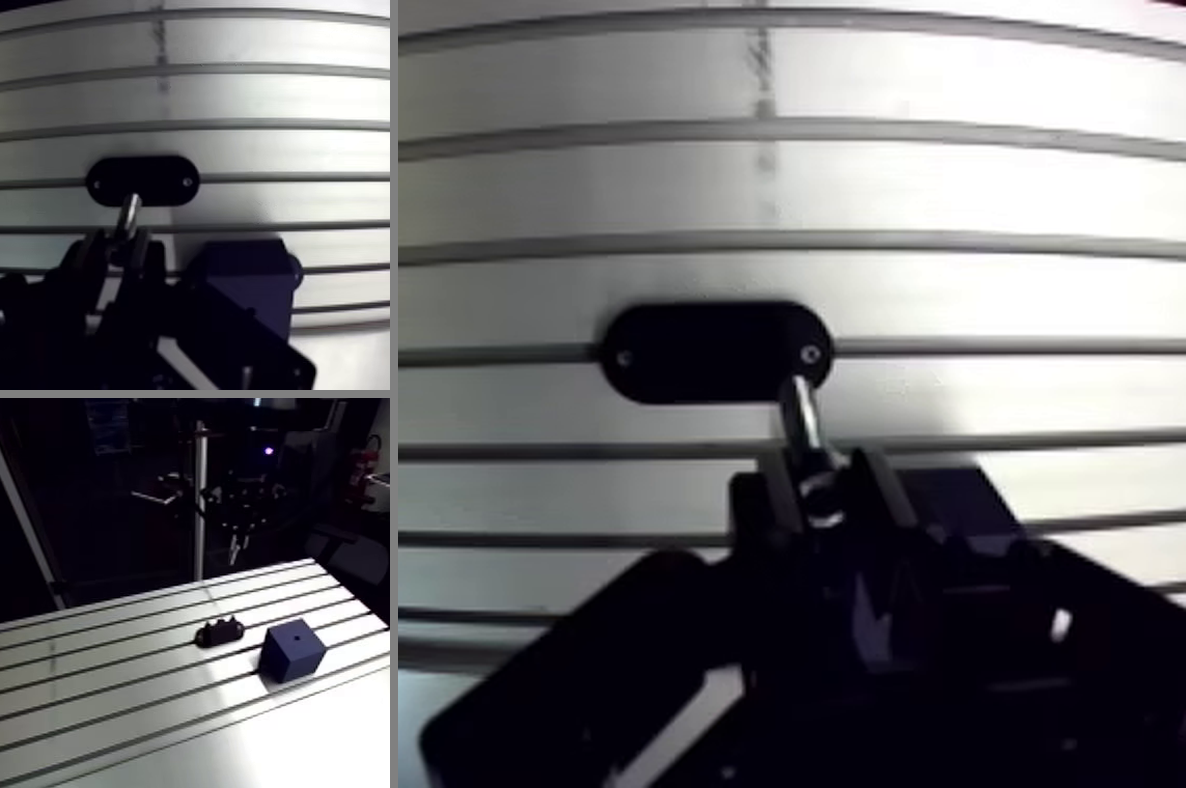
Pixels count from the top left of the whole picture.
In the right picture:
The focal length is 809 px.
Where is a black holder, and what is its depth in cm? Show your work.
Pixel: (717, 351)
Edge pixels: (591, 352), (834, 352)
Span in pixels = 834 - 591 = 243 px
True span ~ 10.9 cm
Distance from the camera = focal length * true span / span in pixels = 809 * 10.9 / 243 = 36.3 cm
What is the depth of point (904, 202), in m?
0.341
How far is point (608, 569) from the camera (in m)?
0.411
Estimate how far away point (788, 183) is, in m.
0.341
